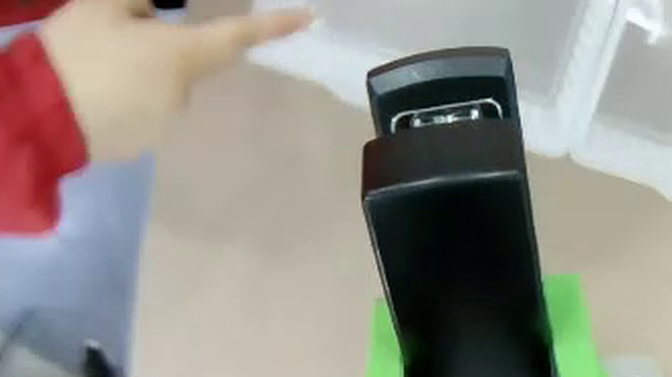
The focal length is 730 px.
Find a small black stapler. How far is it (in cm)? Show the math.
Location: (459, 275)
Edges: (389, 306), (541, 284)
Apparent size = sqrt((541 - 389)^2 + (306 - 284)^2) = 154 px
Physical size ≈ 2.6 cm
Depth = focal length * physical size / apparent size = 730 * 2.6 / 154 = 12.3 cm
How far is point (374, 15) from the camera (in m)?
0.490
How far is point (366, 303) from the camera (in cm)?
52.7
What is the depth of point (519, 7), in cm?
48.3
